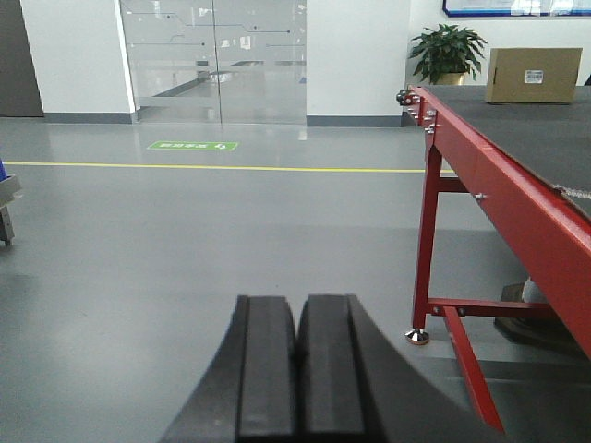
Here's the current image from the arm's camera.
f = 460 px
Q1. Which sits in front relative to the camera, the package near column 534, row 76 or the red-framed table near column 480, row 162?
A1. The red-framed table

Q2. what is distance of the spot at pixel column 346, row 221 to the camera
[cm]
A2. About 240.8 cm

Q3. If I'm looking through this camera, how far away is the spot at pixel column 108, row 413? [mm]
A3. About 1261 mm

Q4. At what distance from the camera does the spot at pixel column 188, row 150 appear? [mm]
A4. About 3751 mm

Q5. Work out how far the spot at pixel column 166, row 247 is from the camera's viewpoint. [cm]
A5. About 216.3 cm

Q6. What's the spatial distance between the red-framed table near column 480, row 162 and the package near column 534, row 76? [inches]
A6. About 24.8 in

